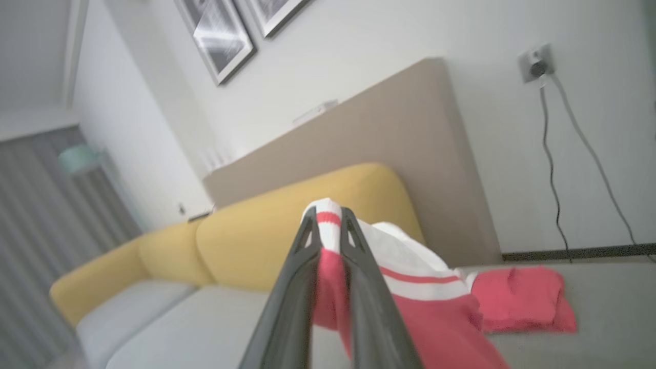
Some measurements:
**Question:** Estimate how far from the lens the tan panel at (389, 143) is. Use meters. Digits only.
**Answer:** 0.801

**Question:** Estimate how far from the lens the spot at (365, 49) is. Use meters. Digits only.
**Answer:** 0.958

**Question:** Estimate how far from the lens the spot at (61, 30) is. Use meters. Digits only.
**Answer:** 1.601

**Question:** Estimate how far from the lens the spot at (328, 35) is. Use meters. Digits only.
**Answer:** 1.009

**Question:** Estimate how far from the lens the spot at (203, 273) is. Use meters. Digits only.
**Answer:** 1.315

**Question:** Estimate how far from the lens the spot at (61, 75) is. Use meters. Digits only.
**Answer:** 1.945

